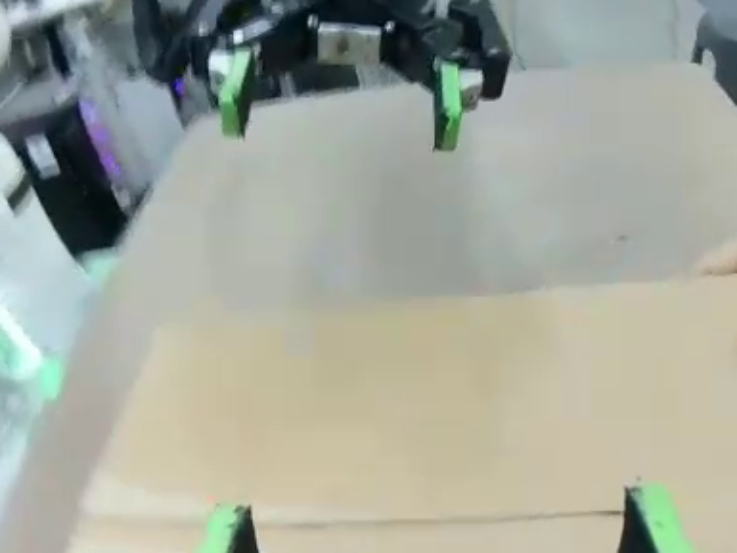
**Question:** please estimate depth for the spot at pixel (238, 175)
Give it in centimetres. No need to be exact. Return JSON.
**Answer:** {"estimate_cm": 65}

**Question:** I'm checking: the box at (502, 412) further than 14 cm from the camera? Return JSON.
**Answer:** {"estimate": true}

**Question:** What's the distance to the spot at pixel (540, 391) from the camera position, in centimetres? No need to be exact. Return JSON.
**Answer:** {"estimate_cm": 27}

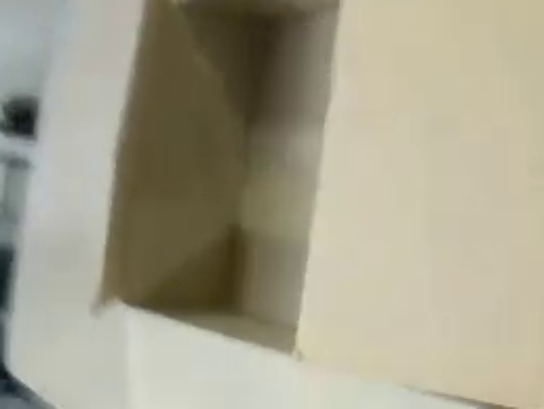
**Question:** please estimate depth for the box at (367, 129)
Give it in centimetres. No need to be exact. Return JSON.
**Answer:** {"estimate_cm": 34}

**Question:** I'm checking: the spot at pixel (79, 89) further than 140 cm from the camera? Return JSON.
**Answer:** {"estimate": false}

**Question:** What's the distance to the spot at pixel (32, 13) from the camera position, in centimetres? No need to be exact. Return JSON.
**Answer:** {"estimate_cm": 313}

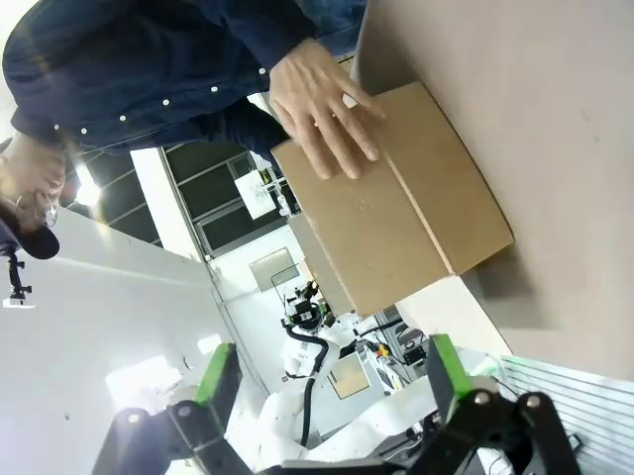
**Question:** please estimate depth for the box at (396, 219)
Give it in centimetres. No need to be exact. Return JSON.
**Answer:** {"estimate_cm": 41}

**Question:** I'm checking: the spot at pixel (276, 277) further than 1000 cm from the camera? Return JSON.
**Answer:** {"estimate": false}

**Question:** What's the distance to the spot at pixel (399, 191) from the camera position, in centimetres? No need to be exact. Return JSON.
**Answer:** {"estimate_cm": 41}

